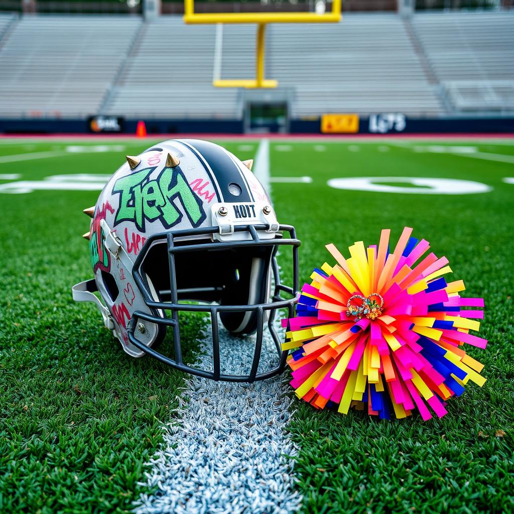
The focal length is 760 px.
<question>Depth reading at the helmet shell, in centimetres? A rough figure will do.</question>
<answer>Close to 99 cm.</answer>
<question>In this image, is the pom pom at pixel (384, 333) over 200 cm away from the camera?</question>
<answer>no</answer>
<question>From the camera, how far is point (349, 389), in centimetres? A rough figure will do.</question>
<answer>Roughly 95 cm.</answer>
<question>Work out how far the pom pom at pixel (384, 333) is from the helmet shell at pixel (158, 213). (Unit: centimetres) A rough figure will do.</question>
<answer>That's roughly 33 cm.</answer>
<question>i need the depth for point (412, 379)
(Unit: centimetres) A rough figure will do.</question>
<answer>The camera is 94 cm from point (412, 379).</answer>
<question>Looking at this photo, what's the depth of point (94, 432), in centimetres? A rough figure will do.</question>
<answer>Approximately 93 cm.</answer>
